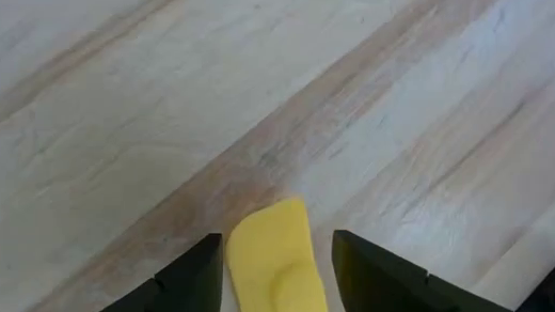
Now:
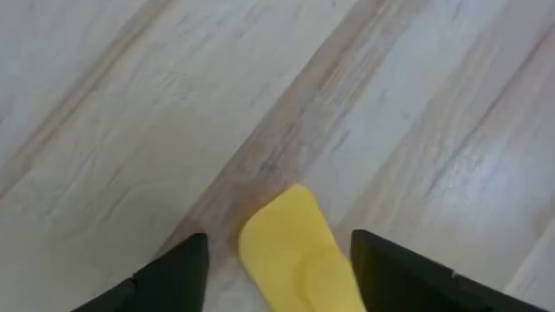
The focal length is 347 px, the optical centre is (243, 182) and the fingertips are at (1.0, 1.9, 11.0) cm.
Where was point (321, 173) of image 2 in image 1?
[315, 176]
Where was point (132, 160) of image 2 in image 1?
[139, 120]
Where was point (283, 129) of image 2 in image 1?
[290, 126]
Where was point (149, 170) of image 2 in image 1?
[155, 134]
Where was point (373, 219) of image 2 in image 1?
[352, 227]
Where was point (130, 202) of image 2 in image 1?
[129, 159]
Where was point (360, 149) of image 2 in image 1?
[353, 161]
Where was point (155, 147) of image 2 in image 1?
[165, 114]
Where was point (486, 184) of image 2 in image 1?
[449, 222]
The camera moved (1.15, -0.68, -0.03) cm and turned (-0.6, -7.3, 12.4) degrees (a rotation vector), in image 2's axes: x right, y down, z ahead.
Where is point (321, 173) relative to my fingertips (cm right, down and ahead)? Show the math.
In image 1: (315, 176)
Lens distortion: small
Without the rotation = (315, 176) rotated by (0.6, 7.3, -12.4) degrees = (359, 151)
Disparity in x = 359 − 321 = 38 px
Pixels from centre = 359 − 243 = 116 px
Depth = (focal length × move right − pixels from centre × move ahead) / disparity = (347 × 1.15 − 116 × (-0.03)) / 38 = (399.05 − (-3.48)) / 38 = 402.53 / 38 = 10.6 cm
Right of the camera = (x − centre x) × depth / focal length = (321 − 243) × 10.6 / 347 = 2.4 cm
Down from the camera = (y − centre y) × depth / focal length = (173 − 182) × 10.6 / 347 = -0.3 cm
Offset = (right, down, depth) − fingertips = (2.4, -0.3, 10.6) − (1.0, 1.9, 11.0) = (1.4, -2.2, -0.4) cm
If I closed now, would that point be between the fingertips? no
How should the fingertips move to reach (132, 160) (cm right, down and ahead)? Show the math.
In image 1: (139, 120)
Lens distortion: small
Without the rotation = (139, 120) rotated by (0.6, 7.3, -12.4) degrees = (174, 137)
Disparity in x = 174 − 132 = 42 px
Pixels from centre = 174 − 243 = -69 px
Depth = (focal length × move right − pixels from centre × move ahead) / disparity = (347 × 1.15 − (-69) × (-0.03)) / 42 = (399.05 − 2.07) / 42 = 396.98 / 42 = 9.5 cm
Right of the camera = (x − centre x) × depth / focal length = (132 − 243) × 9.5 / 347 = -3.0 cm
Down from the camera = (y − centre y) × depth / focal length = (160 − 182) × 9.5 / 347 = -0.6 cm
Offset = (right, down, depth) − fingertips = (-3.0, -0.6, 9.5) − (1.0, 1.9, 11.0) = (-4.0, -2.5, -1.5) cm
If I closed now, would that point be between the fingertips? no
